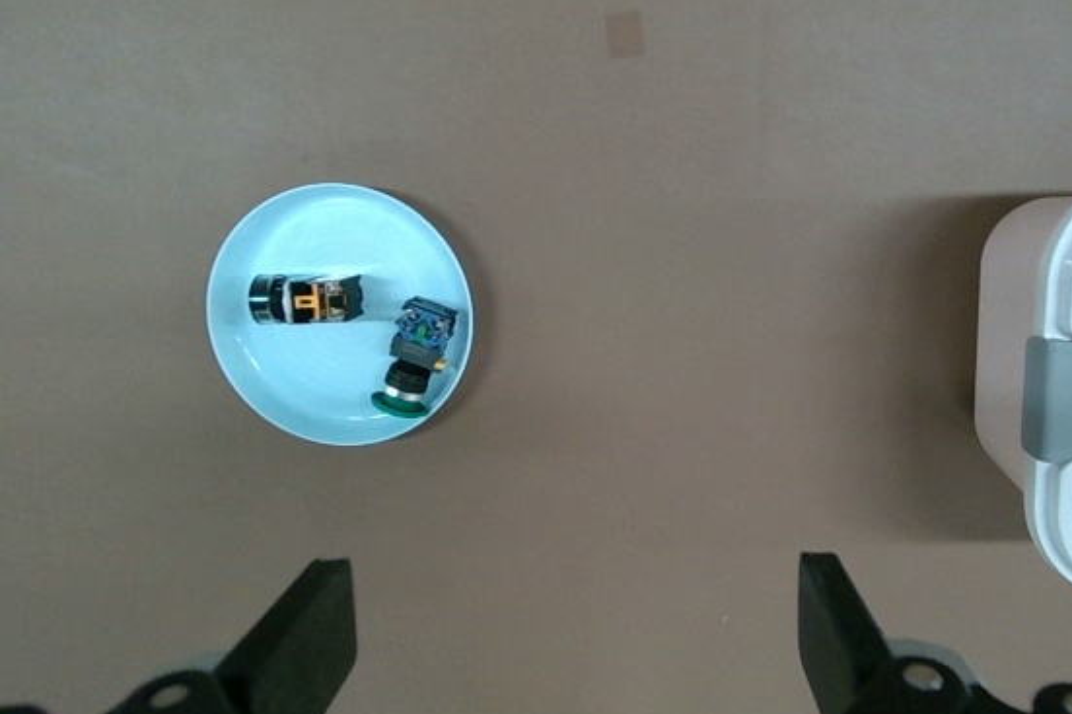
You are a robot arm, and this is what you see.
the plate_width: 18.5 cm
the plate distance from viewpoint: 54.8 cm
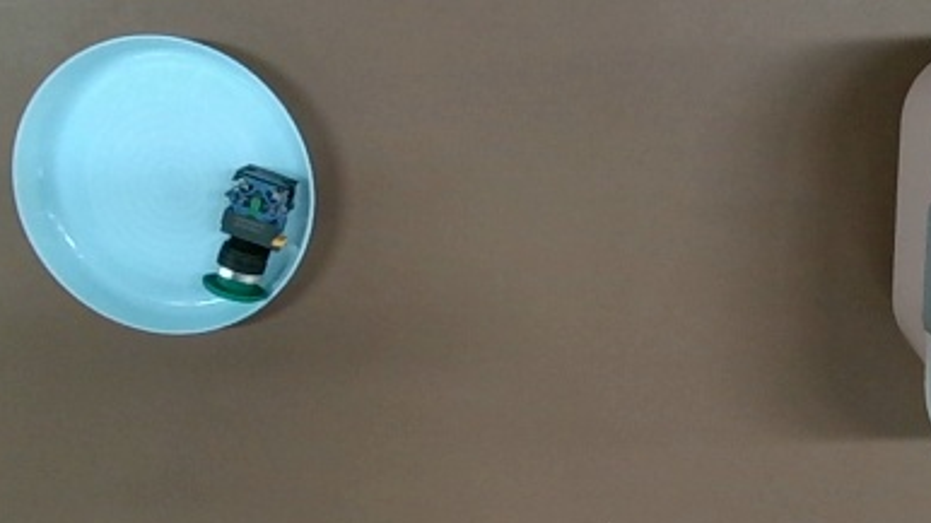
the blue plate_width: 18.4 cm
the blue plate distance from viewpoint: 57.7 cm
